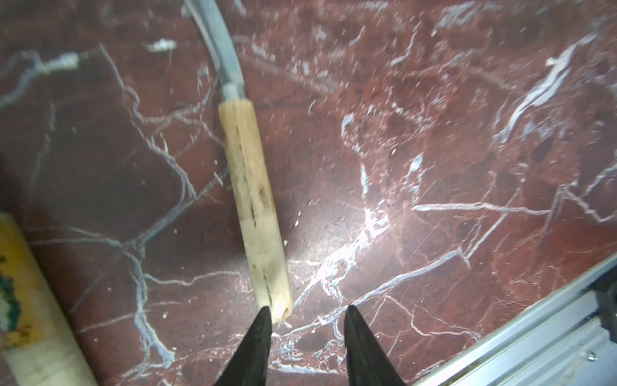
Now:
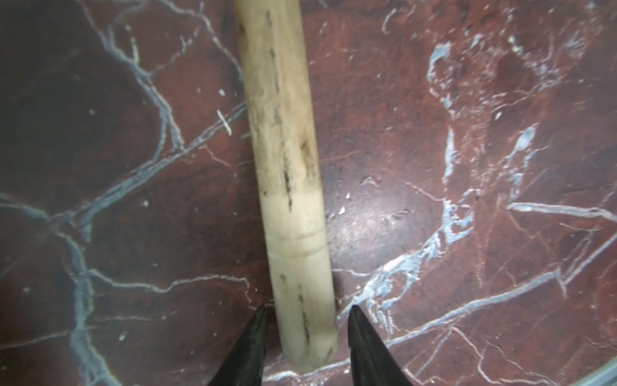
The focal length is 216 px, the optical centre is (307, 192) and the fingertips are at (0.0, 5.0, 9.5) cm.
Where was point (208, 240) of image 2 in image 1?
[213, 250]
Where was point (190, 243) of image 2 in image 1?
[202, 253]
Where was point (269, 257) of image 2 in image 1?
[246, 255]
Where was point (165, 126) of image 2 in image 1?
[184, 185]
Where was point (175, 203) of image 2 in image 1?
[193, 229]
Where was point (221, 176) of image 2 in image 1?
[219, 210]
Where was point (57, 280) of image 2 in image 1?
[126, 282]
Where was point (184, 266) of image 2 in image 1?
[200, 267]
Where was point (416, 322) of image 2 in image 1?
[358, 293]
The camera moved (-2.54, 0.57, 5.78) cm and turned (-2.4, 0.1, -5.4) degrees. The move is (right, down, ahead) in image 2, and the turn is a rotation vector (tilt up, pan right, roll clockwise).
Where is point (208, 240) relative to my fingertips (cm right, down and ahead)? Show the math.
In image 1: (213, 250)
Lens distortion: small
With the camera's turn undone = (213, 250) rotated by (2.4, -0.1, 5.4) degrees = (209, 231)
Shift in y = 231 - 240 = -9 px, too small to triangulate
Estimated depth ≈ 8.9 cm
Right of the camera = (x - centre x) × depth / focal length = (208 - 307) × 8.9 / 216 = -4.1 cm
Down from the camera = (y - centre y) × depth / focal length = (240 - 192) × 8.9 / 216 = 2.0 cm
From the fingertips = (right, down, depth) - fingertips = (-4.1, 2.0, 8.9) - (0.0, 5.0, 9.5) = (-4.1, -3.0, -0.6) cm
Would closing now pinch that exact spot? no
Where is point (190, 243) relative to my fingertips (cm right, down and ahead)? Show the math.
In image 1: (202, 253)
Lens distortion: small, but non-square pixels can throw off triangulation
Estimated depth ≈ 8.8 cm
Right of the camera = (x - centre x) × depth / focal length = (190 - 307) × 8.8 / 216 = -4.8 cm
Down from the camera = (y - centre y) × depth / focal length = (243 - 192) × 8.8 / 216 = 2.1 cm
From the fingertips = (right, down, depth) - fingertips = (-4.8, 2.1, 8.8) - (0.0, 5.0, 9.5) = (-4.8, -2.9, -0.7) cm
Would closing now pinch that exact spot? no
